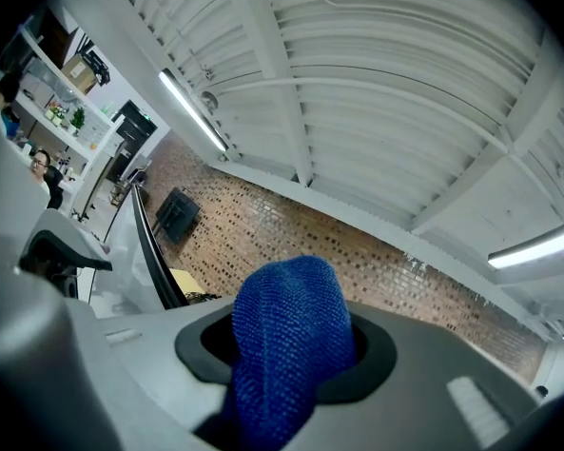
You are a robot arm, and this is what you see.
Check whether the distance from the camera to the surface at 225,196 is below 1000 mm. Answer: nope
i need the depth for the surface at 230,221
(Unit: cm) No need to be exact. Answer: I'd estimate 177 cm.
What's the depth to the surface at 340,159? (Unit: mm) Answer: About 1226 mm.
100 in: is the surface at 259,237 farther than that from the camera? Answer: nope
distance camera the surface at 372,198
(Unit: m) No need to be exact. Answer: Estimated at 1.38 m.
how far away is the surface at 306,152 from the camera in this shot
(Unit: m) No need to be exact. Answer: About 1.33 m from the camera.
